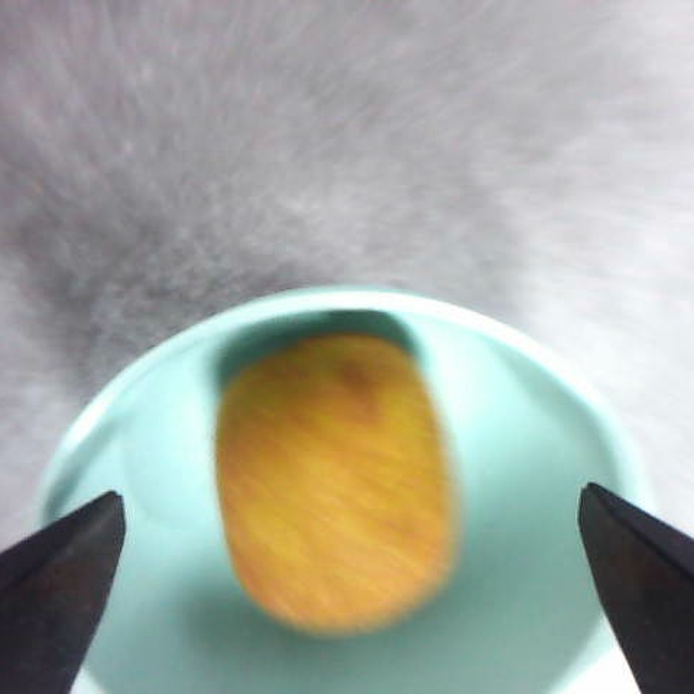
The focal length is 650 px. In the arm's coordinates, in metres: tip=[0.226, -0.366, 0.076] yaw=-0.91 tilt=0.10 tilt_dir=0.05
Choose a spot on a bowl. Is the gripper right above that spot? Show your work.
Bowl: pixel (515, 625)
Going straight down, the gripper lands at: (356, 472)
Offset right in the image ≈ 0.041 m
Offset up in the image ≈ -0.051 m
Image right, in the arm's axes = (cos(yaw), sin(yaw)) = (cos(-0.91), sin(-0.91)) = (0.614, -0.790)
Image up, in the arm's axes = (-sin(yaw), cos(yaw)) = (0.790, 0.614)
Move = offset right × image right + offset up × image up = 0.041 × (0.614, -0.790) + (-0.051) × (0.790, 0.614) = (-0.015, -0.064) m
Goal = tip + move = (0.226, -0.366) + (-0.015, -0.064) = (0.211, -0.430) m
Distance to move = √((-0.015)² + (-0.064)²) = 0.066 m
Lined up (within 0.02 m)? 0.066 ≥ 0.02, so no
